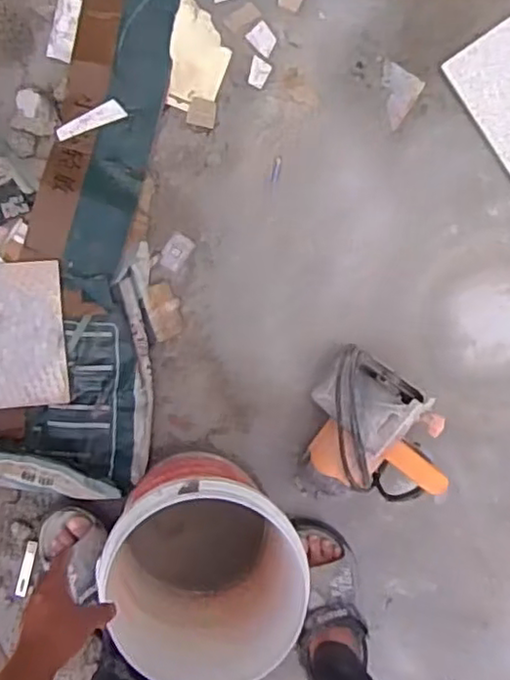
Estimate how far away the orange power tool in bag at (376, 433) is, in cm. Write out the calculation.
Opposite edges: (358, 347), (358, 492)
Real span ≈ 22.1 cm
Span in the image = 492 - 347 = 145 px
Focal length ≈ 640 px
Depth = focal length * real span / span in the image = 640 * 22.1 / 145 = 97.5 cm
